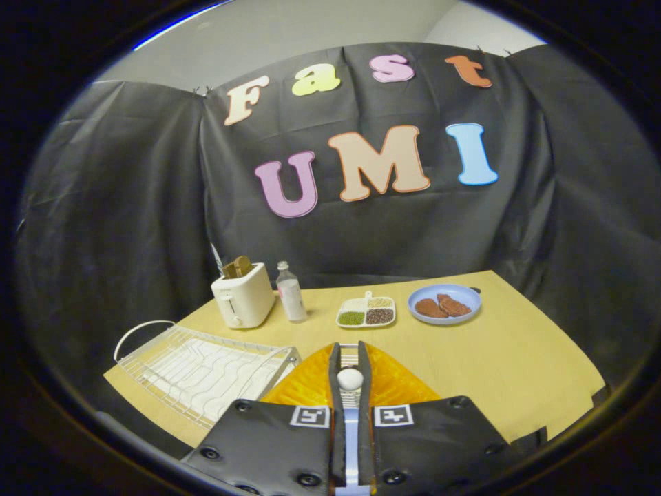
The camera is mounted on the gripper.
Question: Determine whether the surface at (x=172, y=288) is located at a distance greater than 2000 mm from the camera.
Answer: no

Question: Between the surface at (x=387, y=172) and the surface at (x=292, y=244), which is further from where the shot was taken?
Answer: the surface at (x=292, y=244)

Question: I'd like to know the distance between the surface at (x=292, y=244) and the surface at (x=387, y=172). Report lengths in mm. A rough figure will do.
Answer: about 522 mm

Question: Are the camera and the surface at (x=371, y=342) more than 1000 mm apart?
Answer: no

